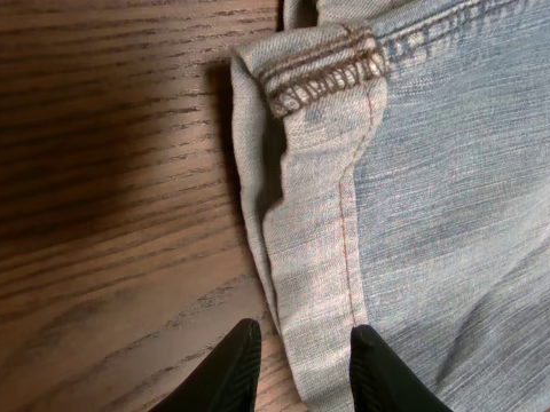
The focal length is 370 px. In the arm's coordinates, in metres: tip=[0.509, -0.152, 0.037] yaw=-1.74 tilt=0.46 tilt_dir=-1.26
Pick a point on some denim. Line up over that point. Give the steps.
Denim: at (453, 125)
Spot straight below the gripper: (258, 273)
Offset right in the image ≈ 0.082 m
Offset up in the image ≈ 0.052 m
Image right, in the arm's axes = (cos(yaw), sin(yaw)) = (cos(-1.74), sin(-1.74)) = (-0.168, -0.986)
Image up, in the arm's axes = (-sin(yaw), cos(yaw)) = (0.986, -0.168)
Move = offset right × image right + offset up × image up = 0.082 × (-0.168, -0.986) + 0.052 × (0.986, -0.168) = (0.037, -0.090) m
Goal = tip + move = (0.509, -0.152) + (0.037, -0.090) = (0.546, -0.242) m
Distance to move = √(0.037² + (-0.090)²) = 0.097 m
Lined up already (within 0.02 m)? 0.097 ≥ 0.02, so no
